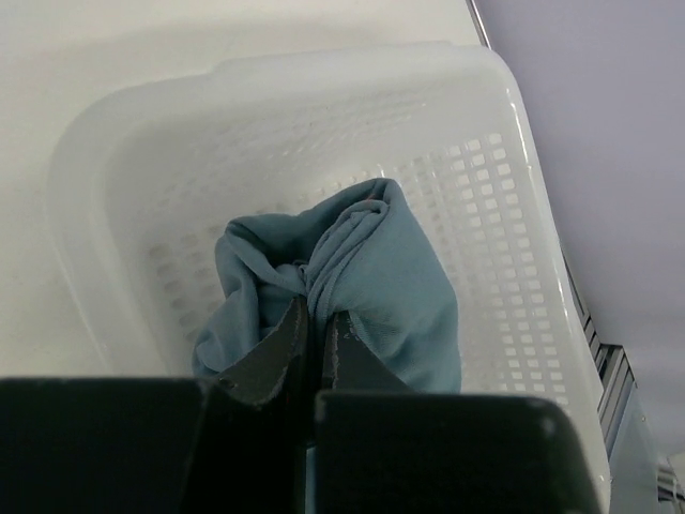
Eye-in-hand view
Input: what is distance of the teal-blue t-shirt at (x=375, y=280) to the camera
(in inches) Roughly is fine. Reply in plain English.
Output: The teal-blue t-shirt at (x=375, y=280) appears at a camera distance of 5 in.
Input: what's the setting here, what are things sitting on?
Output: A white plastic basket with a perforated pattern sits on a pale, off-white surface.
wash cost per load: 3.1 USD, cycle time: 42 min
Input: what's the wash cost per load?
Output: 3.1 USD per load
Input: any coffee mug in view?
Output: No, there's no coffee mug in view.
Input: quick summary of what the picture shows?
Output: A dark two-fingered gripper is pinching a bunched blue-grey cloth in a white plastic basket.
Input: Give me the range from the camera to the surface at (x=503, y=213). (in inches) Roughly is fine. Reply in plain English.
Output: Measured from the camera, the surface at (x=503, y=213) is 12 in away.
